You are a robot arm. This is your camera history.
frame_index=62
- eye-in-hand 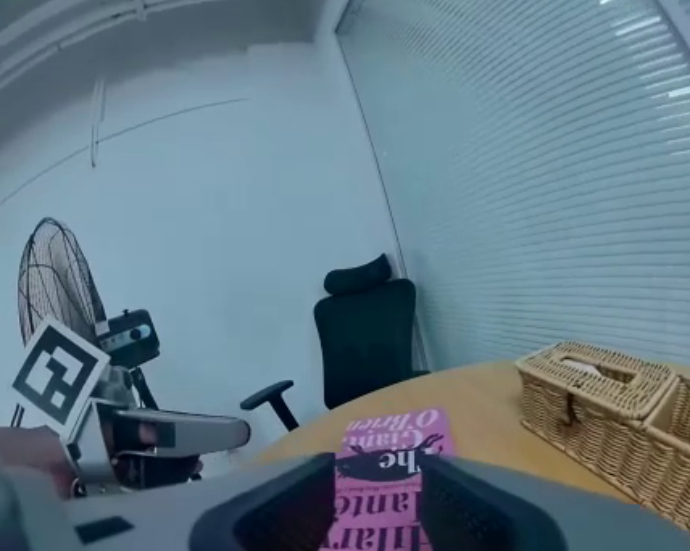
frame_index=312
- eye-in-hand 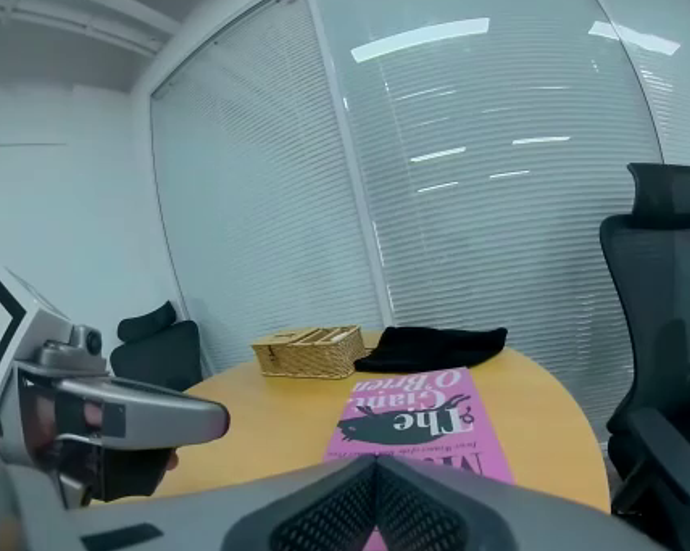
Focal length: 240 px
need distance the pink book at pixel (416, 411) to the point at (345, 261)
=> 26.6 inches
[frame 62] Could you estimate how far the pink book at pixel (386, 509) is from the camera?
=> 6.6 inches
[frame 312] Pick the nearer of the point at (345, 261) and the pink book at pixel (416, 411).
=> the pink book at pixel (416, 411)
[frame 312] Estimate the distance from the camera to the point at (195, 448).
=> 13.3 inches
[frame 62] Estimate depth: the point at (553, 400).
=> 7.4 inches
